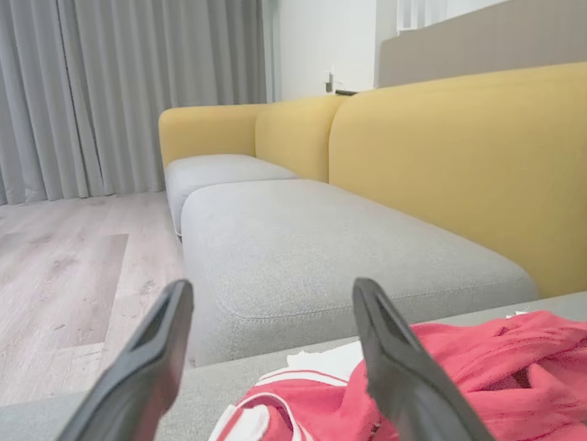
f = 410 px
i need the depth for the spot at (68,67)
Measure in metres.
3.045 metres
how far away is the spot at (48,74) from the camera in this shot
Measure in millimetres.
3009 millimetres
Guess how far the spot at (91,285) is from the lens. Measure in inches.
58.6 inches
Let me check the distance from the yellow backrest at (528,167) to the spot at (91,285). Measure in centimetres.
142.9 centimetres
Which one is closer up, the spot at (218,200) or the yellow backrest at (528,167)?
the yellow backrest at (528,167)
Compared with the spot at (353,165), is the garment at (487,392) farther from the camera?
no
